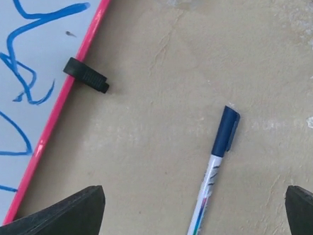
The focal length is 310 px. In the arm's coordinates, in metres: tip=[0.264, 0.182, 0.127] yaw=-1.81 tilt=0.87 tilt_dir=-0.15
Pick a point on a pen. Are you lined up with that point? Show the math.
Pen: at (209, 187)
Where the gripper would land if lowered vertically: (210, 180)
Gap right in the image: about -0.001 m
Gap up in the image: about -0.007 m
Image right, in the arm's axes = (cos(yaw), sin(yaw)) = (cos(-1.81), sin(-1.81)) = (-0.237, -0.972)
Image up, in the arm's axes = (-sin(yaw), cos(yaw)) = (0.972, -0.237)
Move = gap right * image right + gap up * image up = -0.001 * (-0.237, -0.972) + (-0.007) * (0.972, -0.237) = (-0.007, 0.003) m
New position = tip + move = (0.264, 0.182) + (-0.007, 0.003) = (0.257, 0.185) m
Length of the move = sqrt((-0.007)^2 + 0.003^2) = 0.008 m
Lined up (within 0.02 m)? 0.008 < 0.02, so yes
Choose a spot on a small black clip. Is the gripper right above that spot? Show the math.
Small black clip: at (84, 76)
Where the gripper would land if lowered vertically: (210, 180)
Gap right in the image: about -0.094 m
Gap up in the image: about 0.082 m
Image right, in the arm's axes = (cos(yaw), sin(yaw)) = (cos(-1.81), sin(-1.81)) = (-0.237, -0.972)
Image up, in the arm's axes = (-sin(yaw), cos(yaw)) = (0.972, -0.237)
Move = gap right * image right + gap up * image up = -0.094 * (-0.237, -0.972) + 0.082 * (0.972, -0.237) = (0.102, 0.072) m
New position = tip + move = (0.264, 0.182) + (0.102, 0.072) = (0.366, 0.254) m
Length of the move = sqrt(0.102^2 + 0.072^2) = 0.125 m
Lined up (within 0.02 m)? 0.125 >= 0.02, so no
